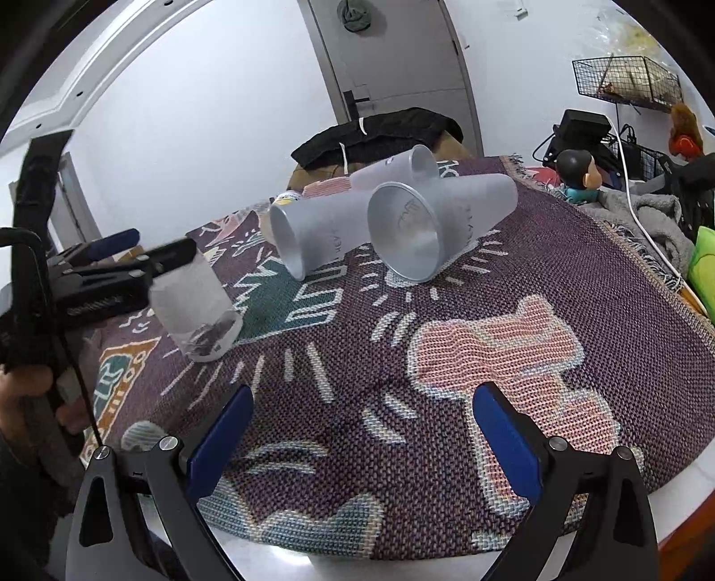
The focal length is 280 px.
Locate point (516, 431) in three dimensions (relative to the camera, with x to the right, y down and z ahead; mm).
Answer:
(50, 40, 72)

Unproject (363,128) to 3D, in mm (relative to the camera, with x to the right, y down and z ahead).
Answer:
(6, -523, 685)

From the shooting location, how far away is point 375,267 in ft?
0.90

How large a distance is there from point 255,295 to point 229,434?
23.2 centimetres

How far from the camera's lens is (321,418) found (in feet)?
0.50

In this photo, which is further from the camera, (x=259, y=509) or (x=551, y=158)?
(x=551, y=158)

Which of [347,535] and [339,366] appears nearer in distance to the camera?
[347,535]

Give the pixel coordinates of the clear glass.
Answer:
(196,309)

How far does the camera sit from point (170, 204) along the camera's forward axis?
178.2cm

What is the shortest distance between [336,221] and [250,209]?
419 millimetres

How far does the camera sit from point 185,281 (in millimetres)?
191

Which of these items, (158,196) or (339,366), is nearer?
(339,366)

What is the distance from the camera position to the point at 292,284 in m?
0.29

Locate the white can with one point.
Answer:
(288,196)

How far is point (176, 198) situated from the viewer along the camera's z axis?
5.738ft

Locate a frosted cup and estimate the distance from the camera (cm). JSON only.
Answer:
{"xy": [313, 233], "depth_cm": 25.3}

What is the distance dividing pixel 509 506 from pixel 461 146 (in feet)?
2.38

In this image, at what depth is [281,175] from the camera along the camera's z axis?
5.565ft

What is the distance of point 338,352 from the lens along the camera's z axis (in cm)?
19.2

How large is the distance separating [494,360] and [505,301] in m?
0.05
